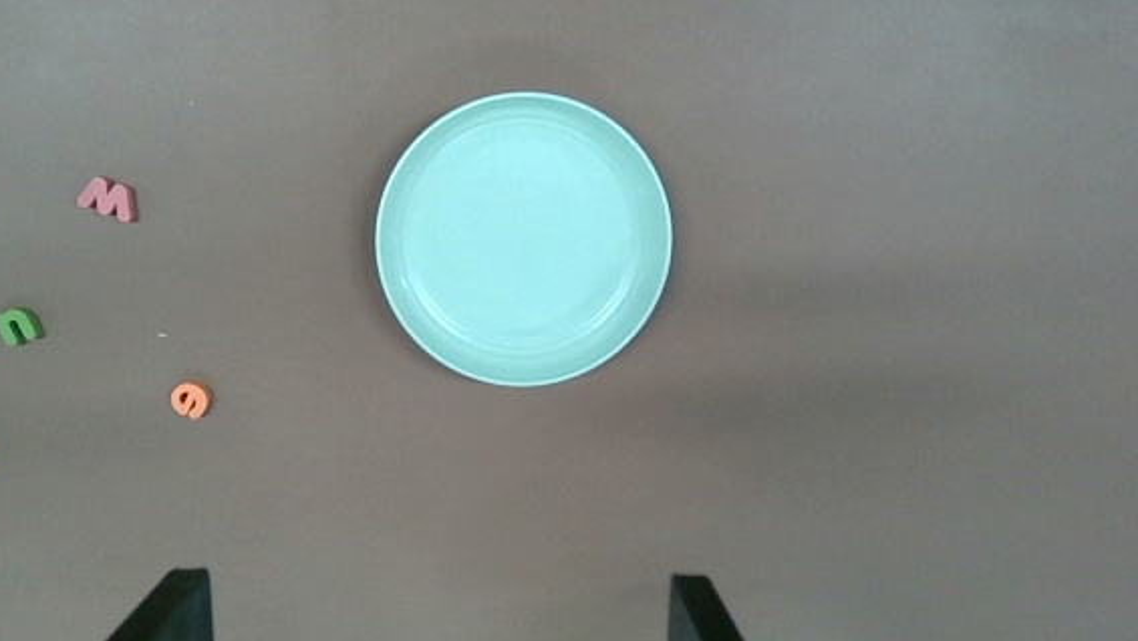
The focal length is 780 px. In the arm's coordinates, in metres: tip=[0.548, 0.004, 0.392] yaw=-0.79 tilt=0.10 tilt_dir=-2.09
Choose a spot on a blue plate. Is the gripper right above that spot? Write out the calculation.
Blue plate: at (522, 214)
Where the gripper would land: (462, 275)
Error right in the image ≈ 0.043 m
Error up in the image ≈ 0.042 m
Image right, in the arm's axes = (cos(yaw), sin(yaw)) = (cos(-0.79), sin(-0.79)) = (0.704, -0.710)
Image up, in the arm's axes = (-sin(yaw), cos(yaw)) = (0.710, 0.704)
Move = error right × image right + error up × image up = 0.043 × (0.704, -0.710) + 0.042 × (0.710, 0.704) = (0.060, -0.001) m
New position = tip + move = (0.548, 0.004) + (0.060, -0.001) = (0.608, 0.003) m
Distance to move = √(0.060² + (-0.001)²) = 0.060 m
Lined up (within 0.02 m)? 0.060 ≥ 0.02, so no
